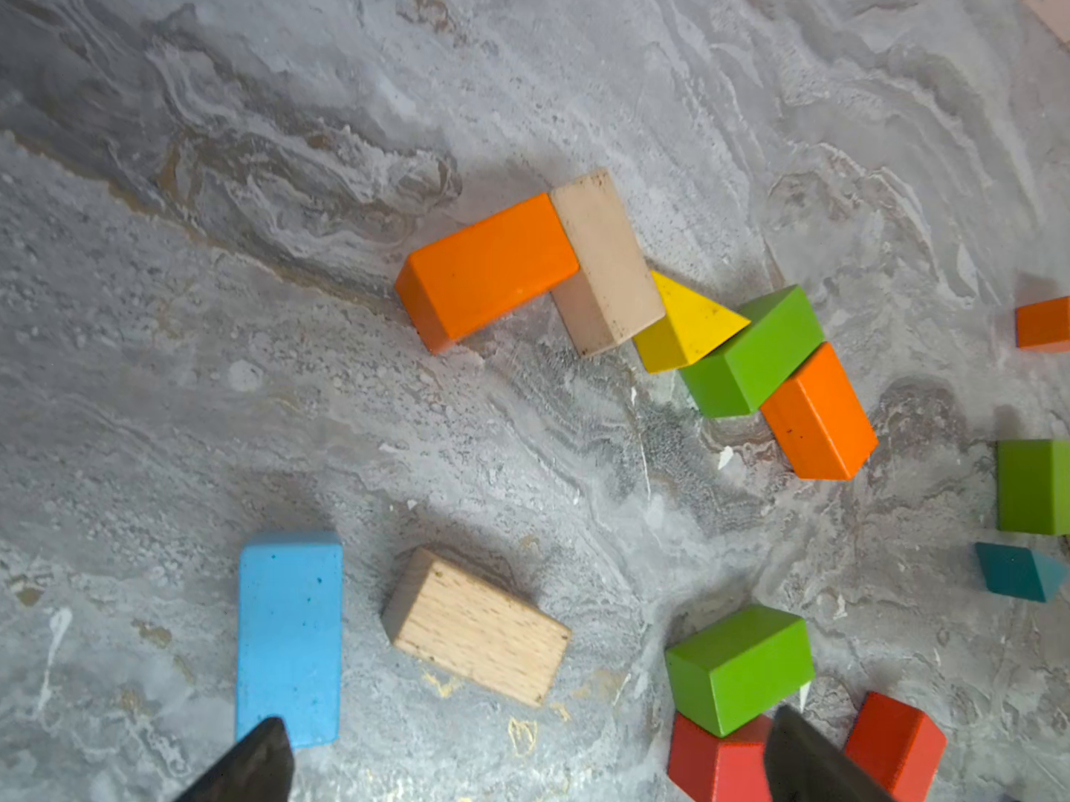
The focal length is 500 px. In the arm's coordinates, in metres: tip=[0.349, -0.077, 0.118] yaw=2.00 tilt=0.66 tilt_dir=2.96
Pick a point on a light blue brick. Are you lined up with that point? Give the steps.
Light blue brick: pixel (290, 634)
Where the gripper would land if lowered straight down: (434, 627)
Offset right in the picture ≈ -0.043 m
Offset up in the picture ≈ 0.002 m
Picture right, in the arm's axes = (cos(yaw), sin(yaw)) = (cos(2.00), sin(2.00)) = (-0.416, 0.909)
Picture up, in the arm's axes = (-sin(yaw), cos(yaw)) = (-0.909, -0.416)
Move = offset right × picture right + offset up × picture up = -0.043 × (-0.416, 0.909) + 0.002 × (-0.909, -0.416) = (0.016, -0.040) m
Goal = tip + move = (0.349, -0.077) + (0.016, -0.040) = (0.365, -0.117) m
Distance to move = √(0.016² + (-0.040)²) = 0.043 m
Lined up (within 0.02 m)? 0.043 ≥ 0.02, so no
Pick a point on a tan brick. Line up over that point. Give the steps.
Tan brick: pixel (476, 626)
Where the gripper would land if lowered straight down: (434, 627)
Offset right in the picture ≈ 0.014 m
Offset up in the picture ≈ -0.001 m
Picture right, in the arm's axes = (cos(yaw), sin(yaw)) = (cos(2.00), sin(2.00)) = (-0.416, 0.909)
Picture up, in the arm's axes = (-sin(yaw), cos(yaw)) = (-0.909, -0.416)
Move = offset right × picture right + offset up × picture up = 0.014 × (-0.416, 0.909) + (-0.001) × (-0.909, -0.416) = (-0.005, 0.013) m
Goal = tip + move = (0.349, -0.077) + (-0.005, 0.013) = (0.344, -0.064) m
Distance to move = √((-0.005)² + 0.013²) = 0.014 m
Already lined up (within 0.02 m)? 0.014 < 0.02, so yes
